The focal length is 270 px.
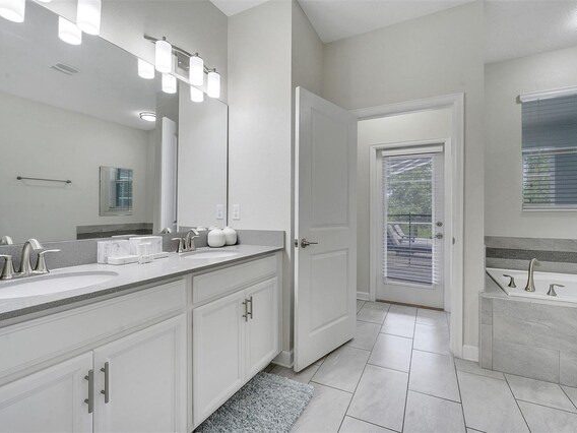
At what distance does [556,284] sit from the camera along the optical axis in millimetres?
2323

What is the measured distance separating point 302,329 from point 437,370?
1.03 metres

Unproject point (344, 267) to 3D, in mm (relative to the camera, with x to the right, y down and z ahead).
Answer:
(494, 448, 2393)

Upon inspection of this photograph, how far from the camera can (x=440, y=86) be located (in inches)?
89.2

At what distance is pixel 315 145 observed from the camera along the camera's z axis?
2.11 m

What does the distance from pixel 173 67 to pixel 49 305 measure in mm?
1728

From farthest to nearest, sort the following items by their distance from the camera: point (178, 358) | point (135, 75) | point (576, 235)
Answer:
point (576, 235), point (135, 75), point (178, 358)

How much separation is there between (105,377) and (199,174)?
151 cm

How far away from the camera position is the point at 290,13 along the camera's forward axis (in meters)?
2.11

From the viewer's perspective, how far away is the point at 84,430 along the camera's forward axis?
0.91 m

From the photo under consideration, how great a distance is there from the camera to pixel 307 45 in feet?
7.88

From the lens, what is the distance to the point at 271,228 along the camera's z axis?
2.16 metres

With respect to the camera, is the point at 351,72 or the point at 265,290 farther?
the point at 351,72

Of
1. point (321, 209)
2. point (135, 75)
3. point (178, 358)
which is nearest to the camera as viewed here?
point (178, 358)

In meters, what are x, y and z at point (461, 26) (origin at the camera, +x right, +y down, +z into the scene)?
(1.40, -1.54, 2.21)

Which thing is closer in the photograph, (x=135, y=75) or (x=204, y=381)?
(x=204, y=381)

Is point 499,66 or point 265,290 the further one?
point 499,66

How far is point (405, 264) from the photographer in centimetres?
345

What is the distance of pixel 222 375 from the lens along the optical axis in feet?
4.85

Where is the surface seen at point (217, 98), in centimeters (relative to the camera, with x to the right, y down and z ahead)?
(-58, -97, 225)

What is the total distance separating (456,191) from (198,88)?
218 cm

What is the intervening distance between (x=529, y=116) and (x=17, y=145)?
159 inches

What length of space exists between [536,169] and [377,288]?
6.97ft
